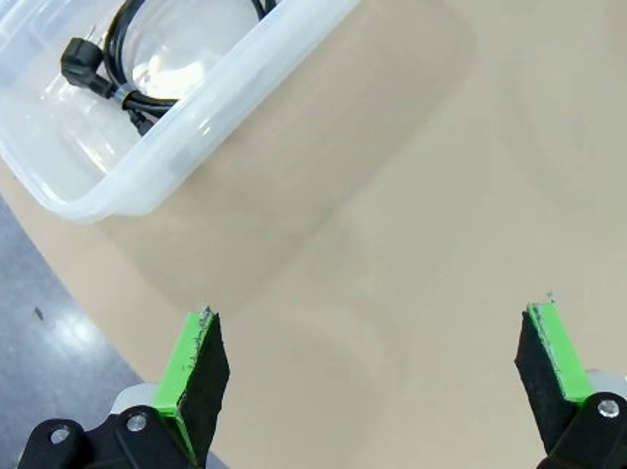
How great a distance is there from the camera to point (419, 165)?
407 millimetres

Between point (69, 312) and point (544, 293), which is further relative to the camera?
point (69, 312)

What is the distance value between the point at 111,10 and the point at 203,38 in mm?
99

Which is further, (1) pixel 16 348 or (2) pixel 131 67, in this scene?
(1) pixel 16 348

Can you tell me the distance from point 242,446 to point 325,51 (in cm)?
33.1

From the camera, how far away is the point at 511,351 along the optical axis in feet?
1.25

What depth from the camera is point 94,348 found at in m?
1.38

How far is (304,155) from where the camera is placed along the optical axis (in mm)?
419

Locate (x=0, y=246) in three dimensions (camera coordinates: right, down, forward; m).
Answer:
(-0.982, 0.042, 1.457)

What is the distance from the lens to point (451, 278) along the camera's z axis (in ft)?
1.29

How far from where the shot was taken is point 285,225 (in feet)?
1.36

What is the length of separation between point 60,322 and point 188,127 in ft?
4.24

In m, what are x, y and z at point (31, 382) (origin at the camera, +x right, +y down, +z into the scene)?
(-0.853, 0.438, 1.390)

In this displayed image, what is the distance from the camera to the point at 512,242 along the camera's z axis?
0.39 metres

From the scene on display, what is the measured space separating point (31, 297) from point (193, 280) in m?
1.26

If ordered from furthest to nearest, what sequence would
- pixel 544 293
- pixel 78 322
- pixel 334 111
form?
1. pixel 78 322
2. pixel 334 111
3. pixel 544 293

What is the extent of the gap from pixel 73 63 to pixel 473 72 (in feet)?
1.11

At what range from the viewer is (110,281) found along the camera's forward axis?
42.8 centimetres

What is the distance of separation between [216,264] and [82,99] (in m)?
0.19

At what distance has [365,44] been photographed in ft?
1.39

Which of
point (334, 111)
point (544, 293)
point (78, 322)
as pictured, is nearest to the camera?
point (544, 293)

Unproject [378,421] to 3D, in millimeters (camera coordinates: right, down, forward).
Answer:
(48, 144, 387)

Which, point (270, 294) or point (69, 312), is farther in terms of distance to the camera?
point (69, 312)
